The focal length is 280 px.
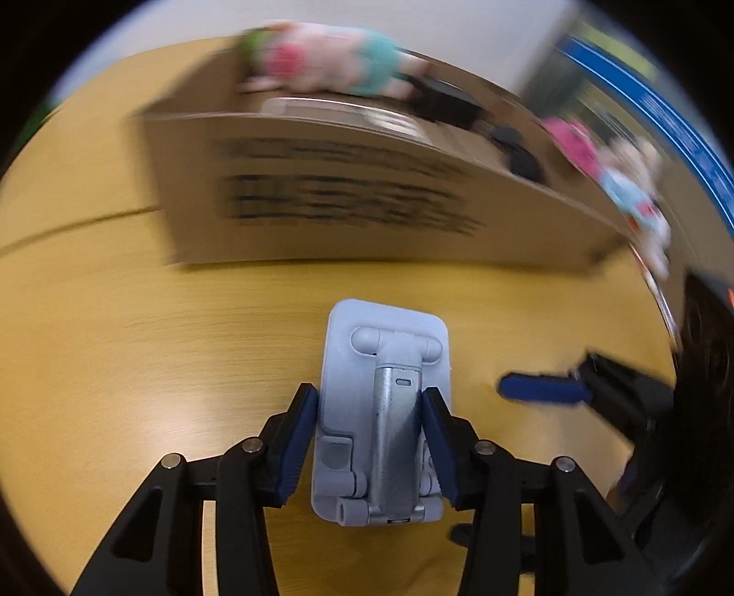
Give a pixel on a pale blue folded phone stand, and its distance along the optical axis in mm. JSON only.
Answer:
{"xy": [386, 367], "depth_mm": 107}

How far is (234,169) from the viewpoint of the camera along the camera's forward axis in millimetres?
84

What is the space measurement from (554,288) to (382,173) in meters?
0.218

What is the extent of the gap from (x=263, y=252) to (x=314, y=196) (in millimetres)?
47

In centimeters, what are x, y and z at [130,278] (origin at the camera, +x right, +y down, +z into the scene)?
(-13.6, -2.2, 11.8)

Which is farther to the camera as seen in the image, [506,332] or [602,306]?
[602,306]

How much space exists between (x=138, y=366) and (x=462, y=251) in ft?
0.660

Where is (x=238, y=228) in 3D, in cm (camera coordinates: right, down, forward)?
(-5.9, -4.1, 11.6)

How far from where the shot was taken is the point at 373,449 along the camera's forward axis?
0.321 feet

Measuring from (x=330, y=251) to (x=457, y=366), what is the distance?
0.098m

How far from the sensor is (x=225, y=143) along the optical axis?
7.3 cm

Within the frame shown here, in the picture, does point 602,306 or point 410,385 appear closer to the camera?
point 410,385

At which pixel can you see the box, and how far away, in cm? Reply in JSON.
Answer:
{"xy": [367, 193], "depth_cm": 11.3}

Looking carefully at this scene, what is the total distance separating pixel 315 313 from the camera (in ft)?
0.477

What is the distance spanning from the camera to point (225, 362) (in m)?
0.120

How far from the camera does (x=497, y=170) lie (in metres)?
0.107

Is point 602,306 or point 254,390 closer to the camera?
point 254,390

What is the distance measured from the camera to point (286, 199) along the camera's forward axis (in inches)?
4.17

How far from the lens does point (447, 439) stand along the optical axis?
0.075 metres
